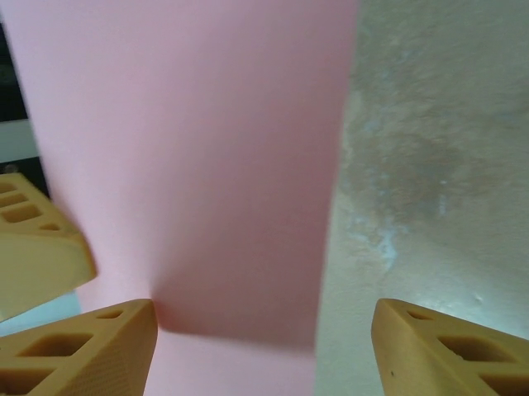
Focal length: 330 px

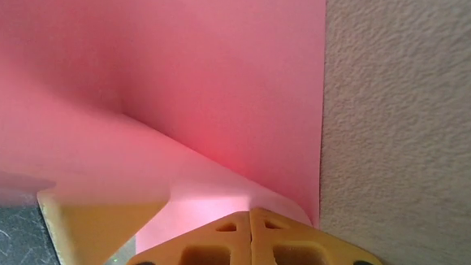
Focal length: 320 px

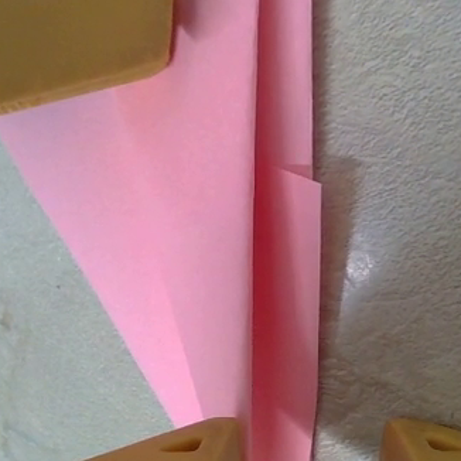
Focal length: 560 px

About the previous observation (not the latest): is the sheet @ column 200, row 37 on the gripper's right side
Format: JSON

{"value": false}

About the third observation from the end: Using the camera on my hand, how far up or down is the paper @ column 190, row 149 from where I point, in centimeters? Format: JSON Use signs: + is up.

{"up_cm": 4.7}

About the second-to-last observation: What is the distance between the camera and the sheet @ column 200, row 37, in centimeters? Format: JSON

{"value_cm": 7.4}

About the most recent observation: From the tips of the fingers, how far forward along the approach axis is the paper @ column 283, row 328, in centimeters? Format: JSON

{"value_cm": 1.0}

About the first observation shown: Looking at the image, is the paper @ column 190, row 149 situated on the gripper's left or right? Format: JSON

{"value": "left"}

